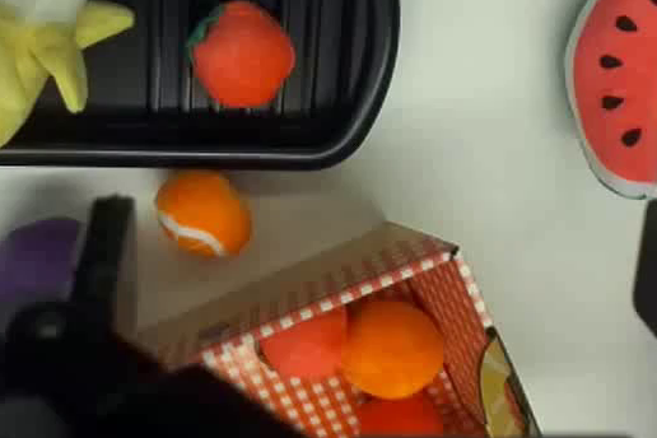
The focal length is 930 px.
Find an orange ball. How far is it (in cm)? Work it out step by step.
Position in the image: (394, 339)
Opposite edges: (385, 397), (404, 302)
Size in the image = sqrt((404 - 385)^2 + (397 - 302)^2) = 97 px
Actual size ≈ 5.4 cm
Distance = focal length * actual size / size in the image = 930 * 5.4 / 97 = 51.8 cm
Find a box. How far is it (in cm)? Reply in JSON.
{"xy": [394, 262], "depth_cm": 47.1}
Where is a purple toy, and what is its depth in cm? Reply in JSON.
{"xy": [26, 269], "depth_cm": 49.4}
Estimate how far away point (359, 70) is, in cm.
50.5
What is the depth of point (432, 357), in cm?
52.2
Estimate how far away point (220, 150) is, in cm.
51.5
